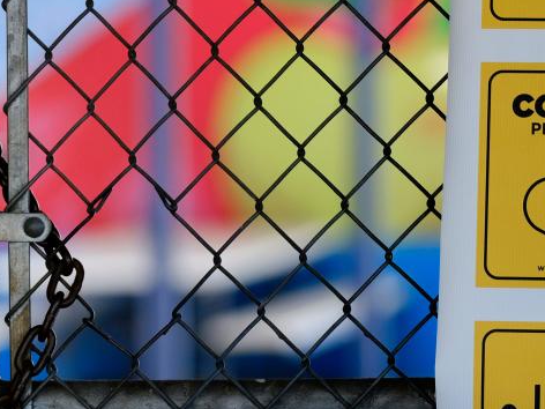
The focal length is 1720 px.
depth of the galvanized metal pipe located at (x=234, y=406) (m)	1.31
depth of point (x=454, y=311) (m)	1.25
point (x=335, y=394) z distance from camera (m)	1.31
